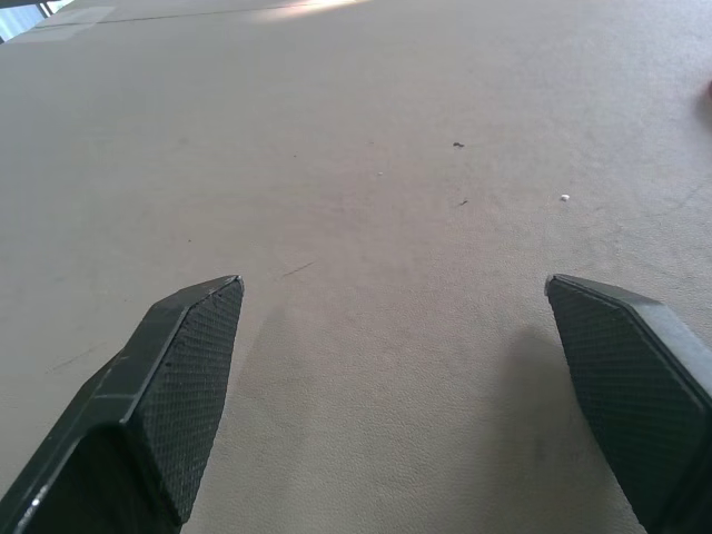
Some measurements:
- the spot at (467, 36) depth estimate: 22 centimeters
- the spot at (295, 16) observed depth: 29 centimeters
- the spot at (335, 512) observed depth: 8 centimeters
